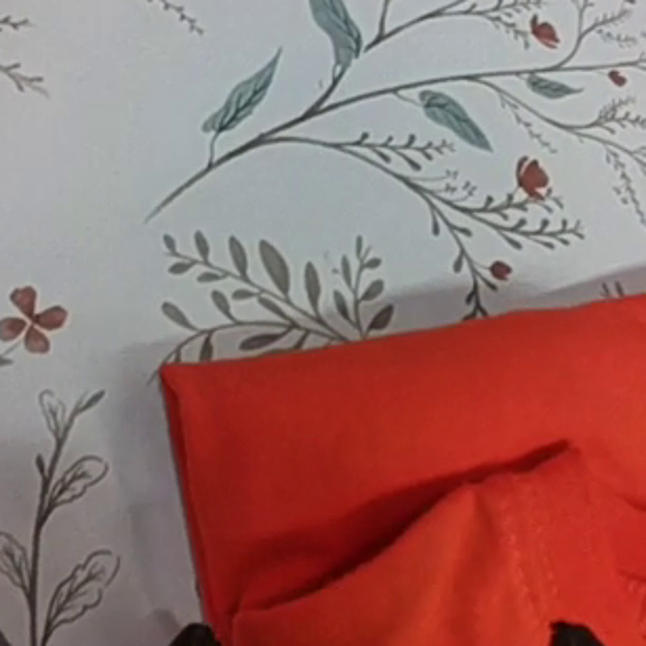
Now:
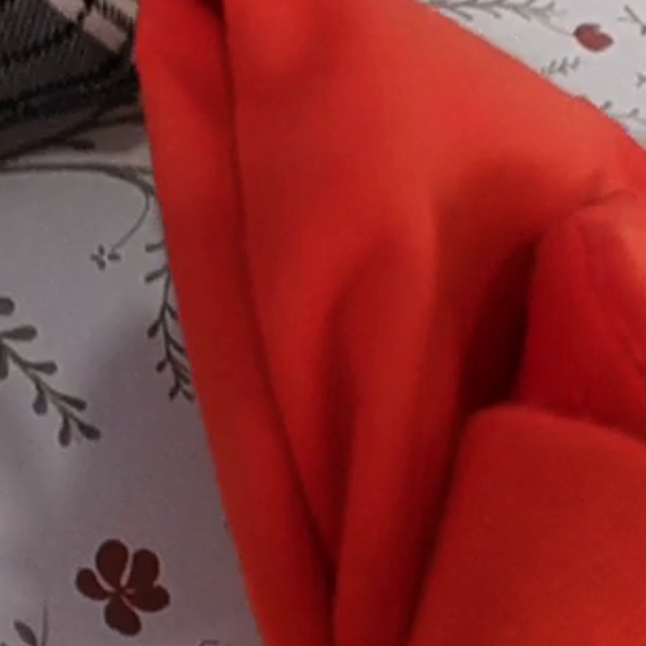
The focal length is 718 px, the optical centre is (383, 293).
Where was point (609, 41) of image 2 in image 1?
out of view
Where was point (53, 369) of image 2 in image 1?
out of view
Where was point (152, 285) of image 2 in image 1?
out of view
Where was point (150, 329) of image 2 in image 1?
out of view
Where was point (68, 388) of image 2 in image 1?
out of view
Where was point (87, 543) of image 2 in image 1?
out of view
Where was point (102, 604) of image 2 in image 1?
out of view
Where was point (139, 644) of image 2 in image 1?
out of view
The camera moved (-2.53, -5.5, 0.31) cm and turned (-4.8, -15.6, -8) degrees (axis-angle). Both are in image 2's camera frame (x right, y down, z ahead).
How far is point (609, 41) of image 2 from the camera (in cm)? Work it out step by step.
In image 1: out of view, so can't triangulate
Estimated depth ≈ 15.3 cm
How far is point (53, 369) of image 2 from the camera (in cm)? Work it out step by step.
In image 1: out of view, so can't triangulate
Estimated depth ≈ 11.6 cm
